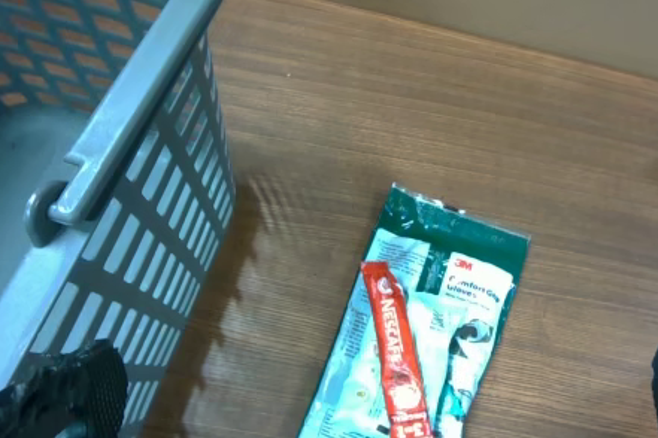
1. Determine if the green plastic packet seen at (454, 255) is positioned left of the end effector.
no
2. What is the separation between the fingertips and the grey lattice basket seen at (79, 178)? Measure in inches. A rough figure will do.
The grey lattice basket seen at (79, 178) is 5 in away.
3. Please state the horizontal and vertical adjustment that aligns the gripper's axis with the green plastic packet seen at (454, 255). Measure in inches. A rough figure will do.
To line the gripper up with the green plastic packet seen at (454, 255) in its own frame, it should move 2 in right and 7 in down.
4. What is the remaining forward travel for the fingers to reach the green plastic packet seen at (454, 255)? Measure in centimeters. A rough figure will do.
I'd say 30 cm.
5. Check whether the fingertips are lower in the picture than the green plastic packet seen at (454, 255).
Yes.
